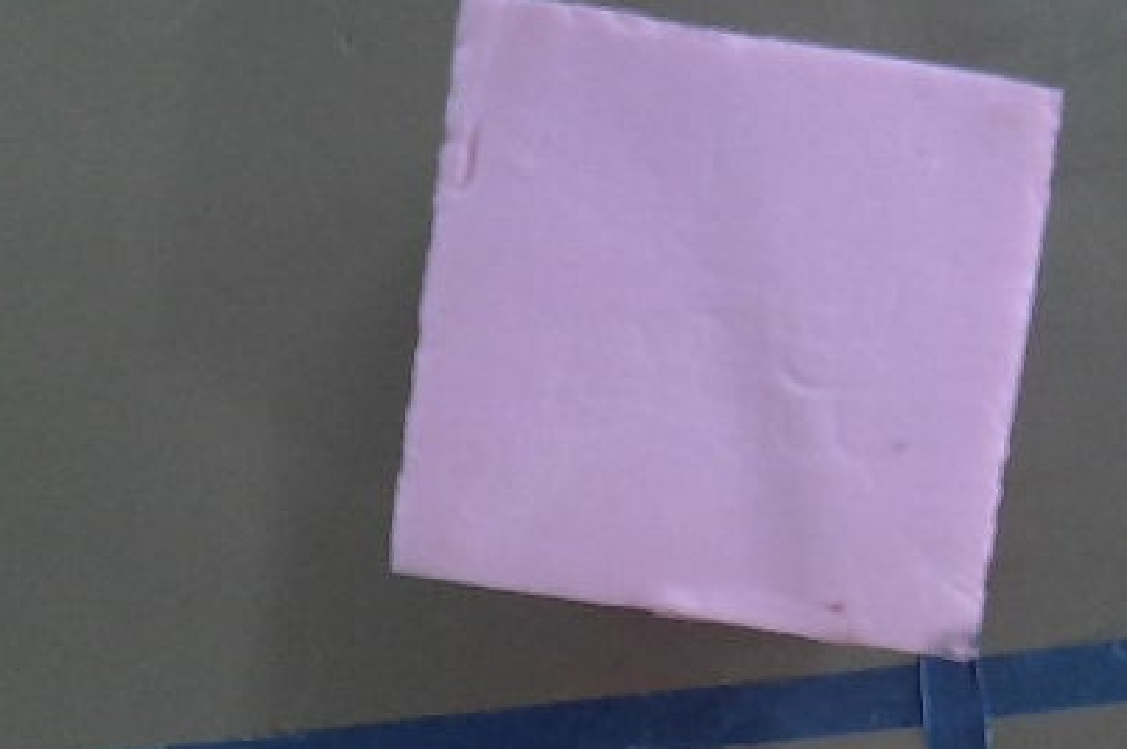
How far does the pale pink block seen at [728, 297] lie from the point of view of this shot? ~13.3 cm
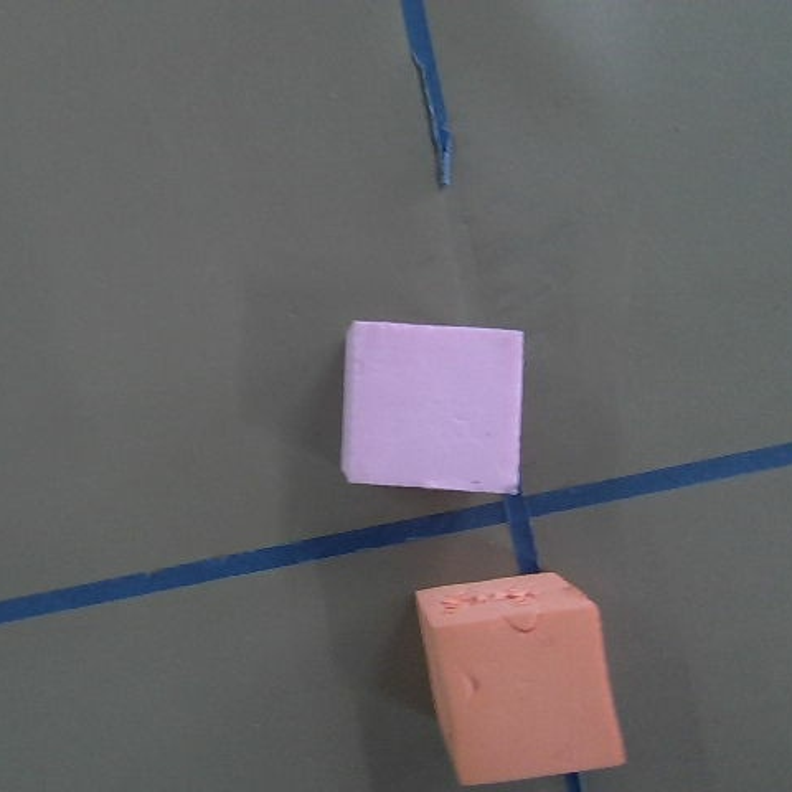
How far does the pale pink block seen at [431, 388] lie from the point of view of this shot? ~28.1 cm
